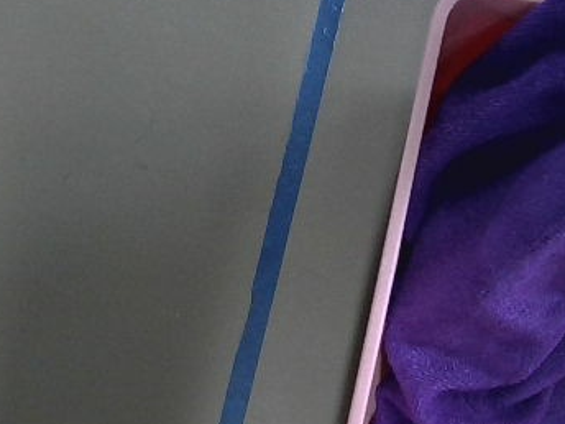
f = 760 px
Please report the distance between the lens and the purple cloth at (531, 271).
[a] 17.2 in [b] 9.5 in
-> b
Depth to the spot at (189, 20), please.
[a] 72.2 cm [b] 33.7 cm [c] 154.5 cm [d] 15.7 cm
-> b
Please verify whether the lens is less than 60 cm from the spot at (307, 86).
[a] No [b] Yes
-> b
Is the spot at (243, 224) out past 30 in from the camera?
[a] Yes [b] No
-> b
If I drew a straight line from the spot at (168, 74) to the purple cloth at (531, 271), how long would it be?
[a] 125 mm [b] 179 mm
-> b
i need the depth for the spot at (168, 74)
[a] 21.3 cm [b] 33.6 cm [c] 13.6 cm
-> b
